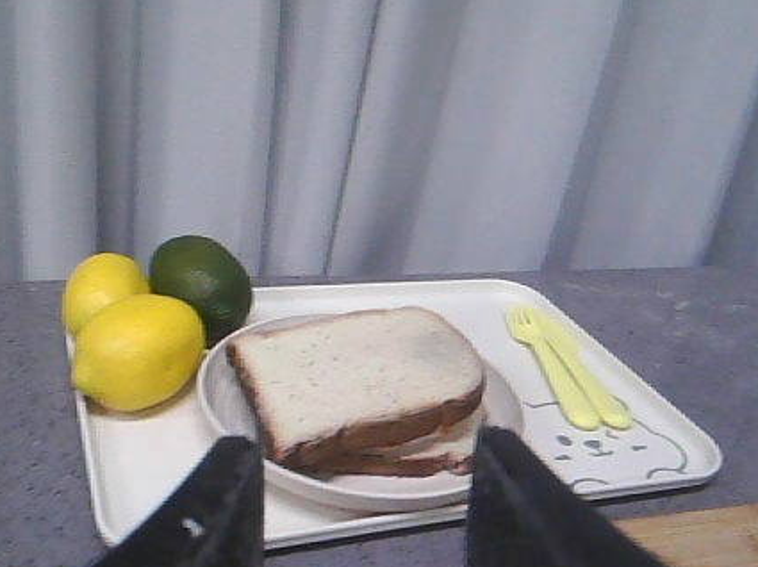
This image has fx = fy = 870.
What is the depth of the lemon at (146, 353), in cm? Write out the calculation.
Real size ≈ 7.3 cm
Edges: (74, 353), (202, 353)
Apparent size = 202 − 74 = 128 px
Depth = focal length × real size / apparent size = 870 × 7.3 / 128 = 49.6 cm
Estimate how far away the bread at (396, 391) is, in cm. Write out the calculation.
Real size ≈ 13.1 cm
Edges: (251, 403), (484, 384)
Apparent size = √((484 − 251)² + (403 − 384)²) = 234 px
Depth = focal length × real size / apparent size = 870 × 13.1 / 234 = 48.7 cm
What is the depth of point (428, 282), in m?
0.720
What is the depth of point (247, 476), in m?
0.103
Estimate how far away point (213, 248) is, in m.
0.596
